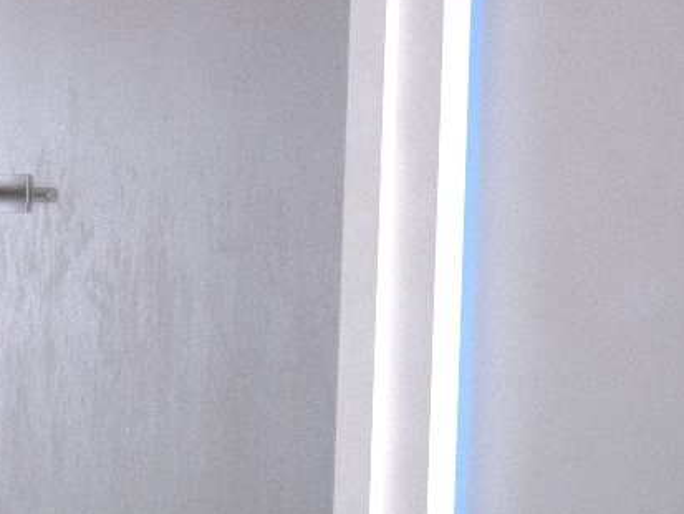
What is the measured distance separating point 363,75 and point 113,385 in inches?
25.0

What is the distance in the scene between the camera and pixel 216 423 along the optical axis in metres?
2.05

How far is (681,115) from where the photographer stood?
1.72m

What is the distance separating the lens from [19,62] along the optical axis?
232cm

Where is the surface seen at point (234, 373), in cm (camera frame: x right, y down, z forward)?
(-15, 16, 203)

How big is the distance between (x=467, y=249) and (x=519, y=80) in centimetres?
22

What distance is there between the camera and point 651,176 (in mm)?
1749

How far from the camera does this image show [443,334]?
186 centimetres

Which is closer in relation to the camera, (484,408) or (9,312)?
(484,408)

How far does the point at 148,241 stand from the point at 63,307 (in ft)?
0.69

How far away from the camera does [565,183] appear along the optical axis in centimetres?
183

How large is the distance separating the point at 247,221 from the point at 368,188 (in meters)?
0.22

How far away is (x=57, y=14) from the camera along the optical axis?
2.26m

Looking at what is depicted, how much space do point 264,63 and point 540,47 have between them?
384 millimetres

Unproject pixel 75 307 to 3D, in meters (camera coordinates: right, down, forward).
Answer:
(-0.41, 0.08, 2.23)

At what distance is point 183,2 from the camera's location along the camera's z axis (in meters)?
2.09

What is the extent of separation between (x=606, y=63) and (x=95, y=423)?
3.07 ft

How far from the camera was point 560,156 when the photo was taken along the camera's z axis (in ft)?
6.01

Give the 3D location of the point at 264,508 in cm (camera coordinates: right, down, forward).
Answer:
(-11, 34, 199)
